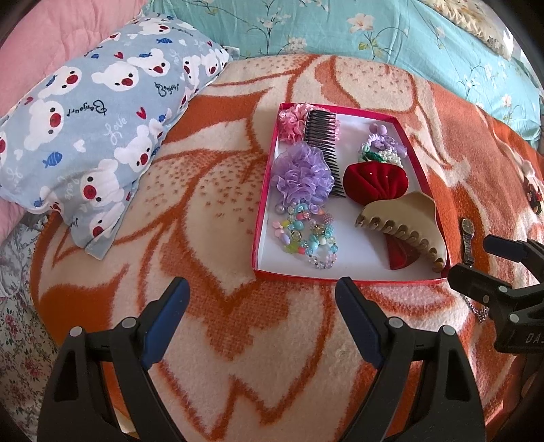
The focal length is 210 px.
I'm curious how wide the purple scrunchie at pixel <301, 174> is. Best guess: 2.4 in.
